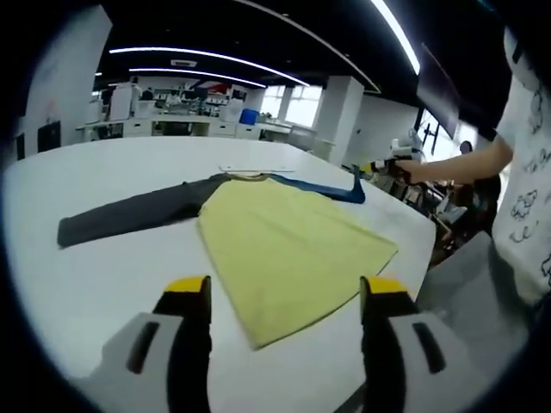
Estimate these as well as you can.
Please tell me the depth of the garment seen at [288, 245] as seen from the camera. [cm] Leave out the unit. 29.7
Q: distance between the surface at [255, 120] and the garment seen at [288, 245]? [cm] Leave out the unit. 276.0
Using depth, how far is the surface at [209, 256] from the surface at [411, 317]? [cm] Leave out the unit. 24.1
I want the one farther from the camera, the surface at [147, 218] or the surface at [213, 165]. surface at [213, 165]
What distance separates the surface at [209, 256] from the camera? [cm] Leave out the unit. 23.1
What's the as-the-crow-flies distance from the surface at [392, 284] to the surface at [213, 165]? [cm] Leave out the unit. 58.1
